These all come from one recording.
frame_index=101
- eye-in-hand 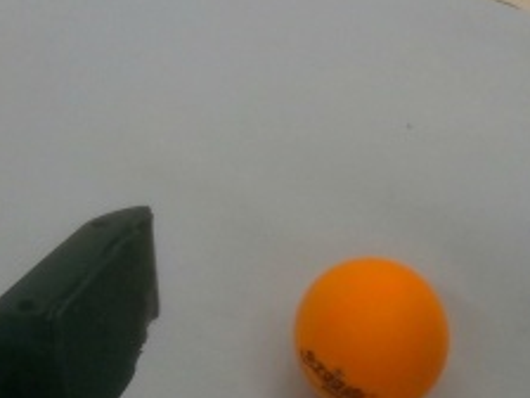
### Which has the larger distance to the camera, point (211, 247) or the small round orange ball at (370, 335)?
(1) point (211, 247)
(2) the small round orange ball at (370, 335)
1

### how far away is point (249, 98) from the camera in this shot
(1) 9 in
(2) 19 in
1

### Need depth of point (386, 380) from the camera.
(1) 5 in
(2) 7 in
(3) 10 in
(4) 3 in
1

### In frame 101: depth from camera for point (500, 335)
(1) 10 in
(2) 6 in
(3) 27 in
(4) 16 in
2

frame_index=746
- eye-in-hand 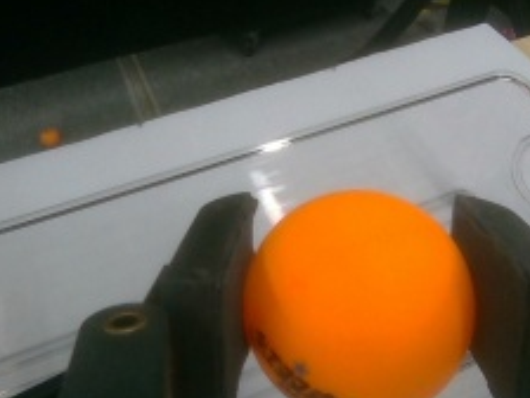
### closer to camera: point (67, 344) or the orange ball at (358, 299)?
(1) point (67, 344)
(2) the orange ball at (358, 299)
2

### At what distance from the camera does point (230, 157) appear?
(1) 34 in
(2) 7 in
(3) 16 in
2

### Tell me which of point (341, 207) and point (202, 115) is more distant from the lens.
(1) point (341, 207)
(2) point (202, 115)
2

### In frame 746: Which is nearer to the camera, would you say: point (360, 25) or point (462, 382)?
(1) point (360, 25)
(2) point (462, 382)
2

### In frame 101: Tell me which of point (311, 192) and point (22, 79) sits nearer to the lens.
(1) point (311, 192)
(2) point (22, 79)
1

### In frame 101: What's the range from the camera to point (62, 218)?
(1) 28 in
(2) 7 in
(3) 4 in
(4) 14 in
2

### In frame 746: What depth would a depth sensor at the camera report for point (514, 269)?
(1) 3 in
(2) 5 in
1

